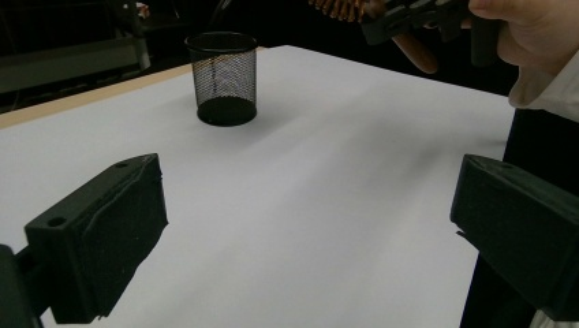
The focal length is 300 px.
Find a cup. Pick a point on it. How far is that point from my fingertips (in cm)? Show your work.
Where the fingertips would meet: pixel (316, 169), depth ≈ 11.2 cm
Cup: pixel (221, 51), depth ≈ 33.0 cm
Ahead = object depth - fingertip depth = 33.0 - 11.2 = 21.8 cm
Right of the fingertips ≈ -8.6 cm
Down from the fingertips ≈ -12.8 cm
Distance = √(ahead² + right² + down²) = √(21.8² + (-8.6)² + (-12.8)²) = 26.7 cm
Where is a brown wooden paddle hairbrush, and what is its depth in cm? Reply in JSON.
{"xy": [411, 45], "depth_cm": 30.2}
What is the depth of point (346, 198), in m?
0.289
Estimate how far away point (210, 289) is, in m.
0.205
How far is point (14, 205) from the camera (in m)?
0.255
